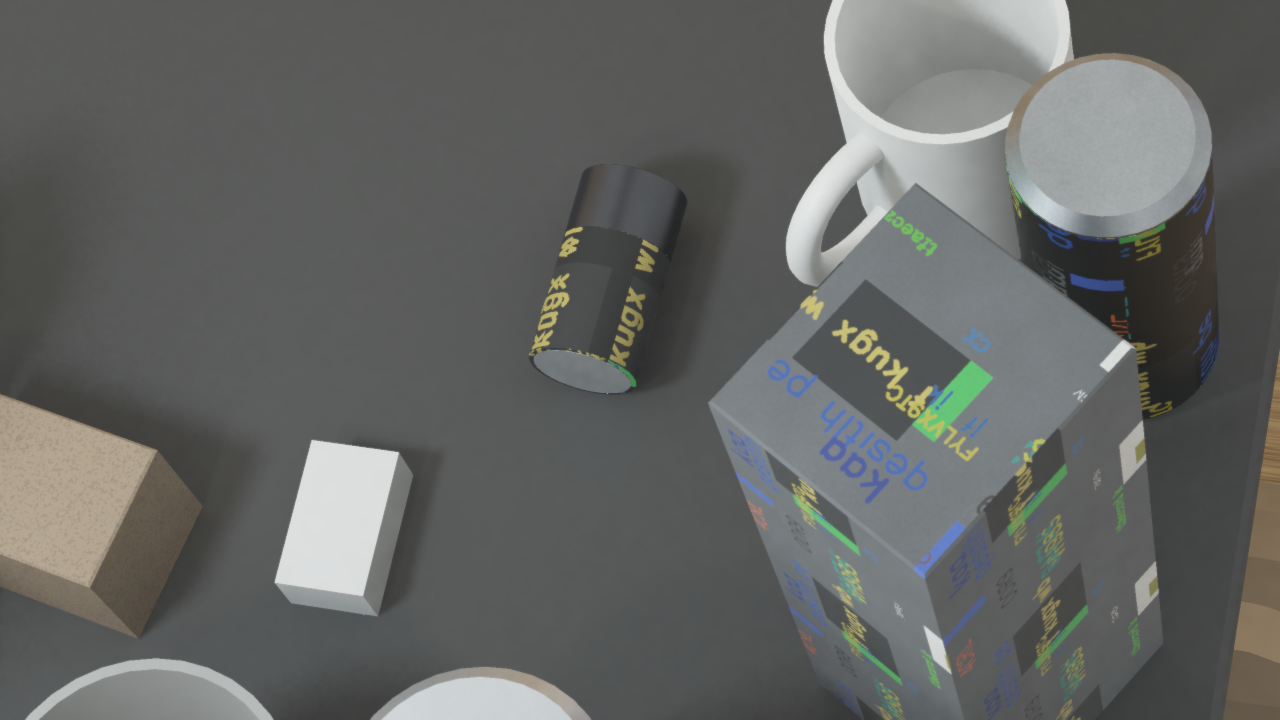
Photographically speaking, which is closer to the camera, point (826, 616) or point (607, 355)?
point (826, 616)

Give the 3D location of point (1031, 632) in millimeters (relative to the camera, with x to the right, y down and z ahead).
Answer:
(97, 68, 847)

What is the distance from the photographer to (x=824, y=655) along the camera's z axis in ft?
3.044

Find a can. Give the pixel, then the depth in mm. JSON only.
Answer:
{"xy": [1123, 210], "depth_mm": 866}

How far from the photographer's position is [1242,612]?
1807 mm

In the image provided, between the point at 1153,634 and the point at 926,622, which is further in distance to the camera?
the point at 1153,634

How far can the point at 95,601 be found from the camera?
0.985 m

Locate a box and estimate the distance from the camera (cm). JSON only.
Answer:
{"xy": [951, 481], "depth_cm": 76.1}

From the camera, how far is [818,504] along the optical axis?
0.776m

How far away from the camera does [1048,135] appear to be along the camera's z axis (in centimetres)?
87.7

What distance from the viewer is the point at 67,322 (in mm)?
1058

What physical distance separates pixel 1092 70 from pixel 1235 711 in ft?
3.150

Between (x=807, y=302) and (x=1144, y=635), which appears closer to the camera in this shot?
(x=807, y=302)

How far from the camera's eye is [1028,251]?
2.979ft

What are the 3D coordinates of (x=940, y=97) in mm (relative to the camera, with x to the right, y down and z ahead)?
(91, -80, 1033)

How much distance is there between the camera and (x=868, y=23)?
0.985 meters

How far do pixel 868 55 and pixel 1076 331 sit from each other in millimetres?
246

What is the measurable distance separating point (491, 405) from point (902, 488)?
28.1 centimetres

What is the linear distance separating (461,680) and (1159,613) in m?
0.198
